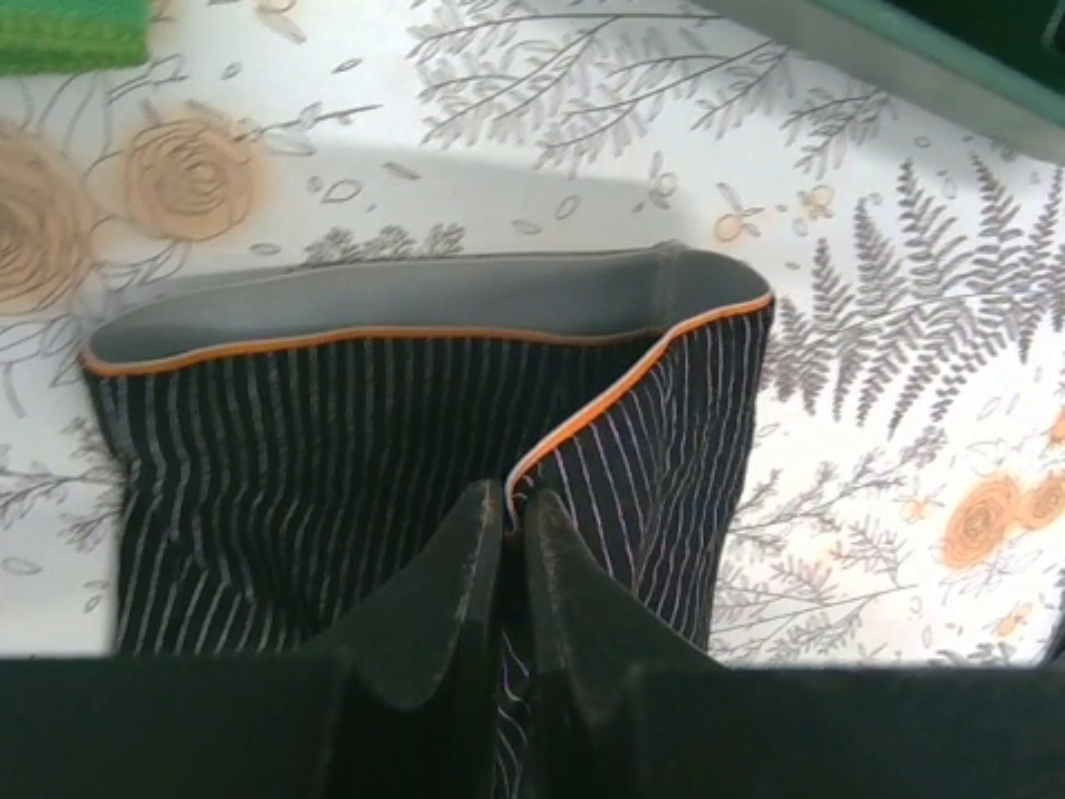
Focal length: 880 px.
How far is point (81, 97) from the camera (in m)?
0.176
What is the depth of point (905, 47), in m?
0.151
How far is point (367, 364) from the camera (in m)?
0.213
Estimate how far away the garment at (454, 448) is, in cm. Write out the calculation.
Physical size ≈ 15.8 cm
Edges: (113, 452), (749, 445)
Apparent size = √((749 − 113)² + (452 − 445)²) = 636 px
Distance from the camera = focal length × physical size / apparent size = 880 × 15.8 / 636 = 21.9 cm
